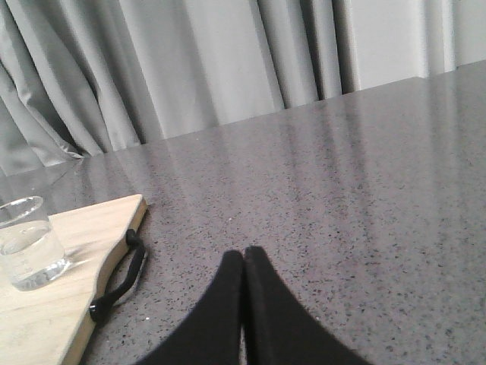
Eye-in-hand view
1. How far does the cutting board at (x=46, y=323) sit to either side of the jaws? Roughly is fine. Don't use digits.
thirteen centimetres to the left
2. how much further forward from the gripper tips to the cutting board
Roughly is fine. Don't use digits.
ten centimetres
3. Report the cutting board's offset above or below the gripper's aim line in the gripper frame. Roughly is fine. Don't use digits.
eleven centimetres down
